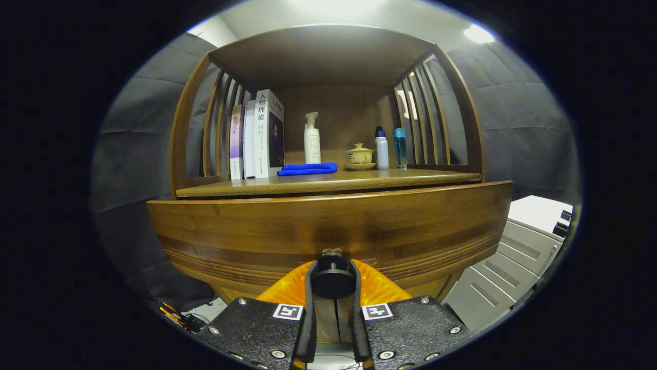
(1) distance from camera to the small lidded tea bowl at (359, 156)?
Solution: 42.6 centimeters
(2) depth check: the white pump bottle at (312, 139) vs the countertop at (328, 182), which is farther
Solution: The white pump bottle
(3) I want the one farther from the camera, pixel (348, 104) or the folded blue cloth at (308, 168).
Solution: Pixel (348, 104)
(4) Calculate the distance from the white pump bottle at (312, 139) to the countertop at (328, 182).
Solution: 27.6 centimeters
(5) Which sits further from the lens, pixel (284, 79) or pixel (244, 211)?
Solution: Pixel (284, 79)
